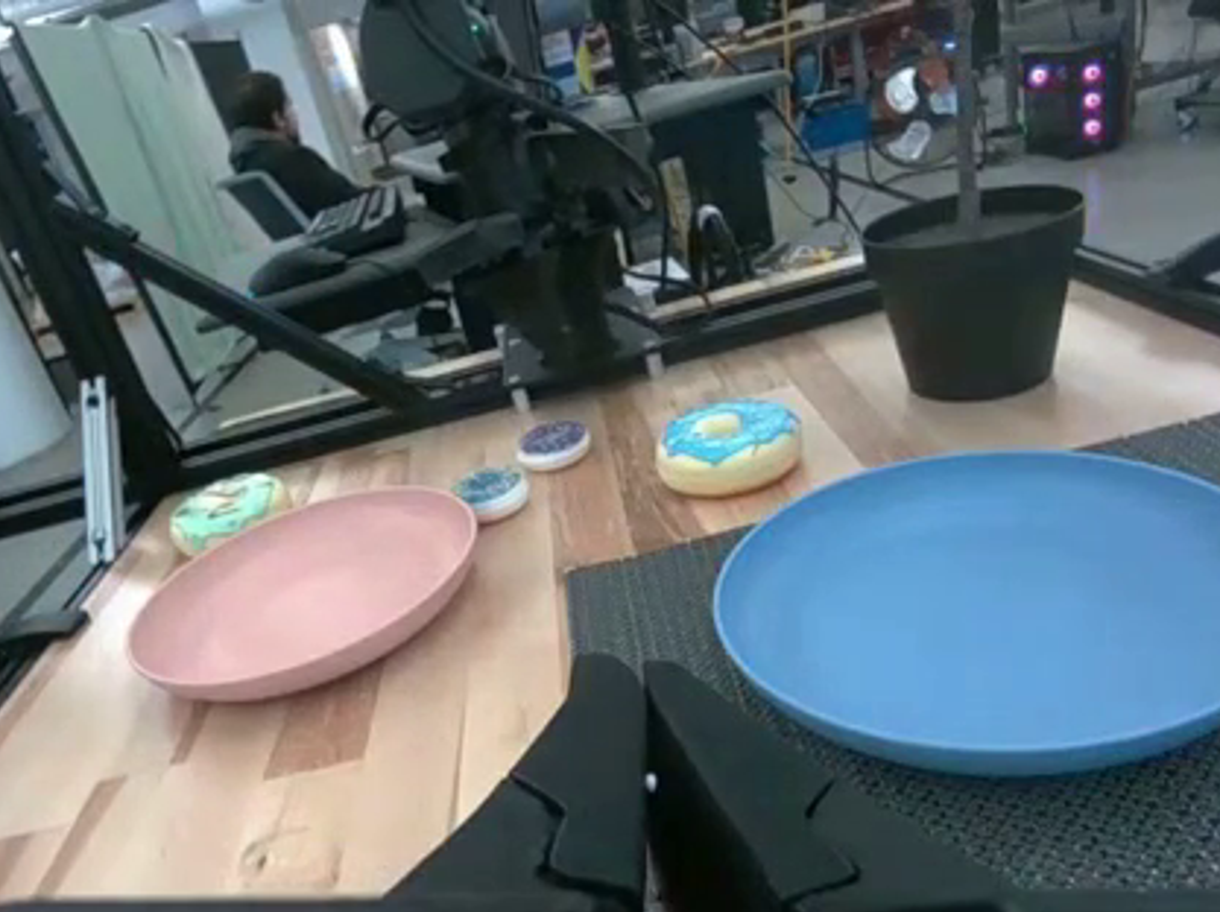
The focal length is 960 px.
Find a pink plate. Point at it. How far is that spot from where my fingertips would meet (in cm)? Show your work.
Where the fingertips would meet: pixel (645, 703), depth ≈ 10.9 cm
Pink plate: pixel (320, 589), depth ≈ 53.9 cm
Forward = object depth − fingertip depth = 53.9 − 10.9 = 43.0 cm
Right of the fingertips ≈ -14.1 cm
Down from the fingertips ≈ 0.9 cm
Straight-line distance = √(forward² + right² + down²) = √(43.0² + (-14.1)² + 0.9²) = 45.3 cm
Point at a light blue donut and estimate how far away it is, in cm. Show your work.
Location: (767, 422)
Opposite edges: (668, 449), (787, 410)
Span in pixels = √((787 − 668)² + (449 − 410)²) = 125 px
Physical span ≈ 7.1 cm
Distance from the camera = focal length × physical span ÷ span in pixels = 960 × 7.1 ÷ 125 = 54.5 cm
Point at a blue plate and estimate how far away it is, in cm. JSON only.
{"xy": [1002, 612], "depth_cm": 36.1}
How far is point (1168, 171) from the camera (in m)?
3.522
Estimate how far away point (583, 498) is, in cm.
56.6
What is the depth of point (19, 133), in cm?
67.8
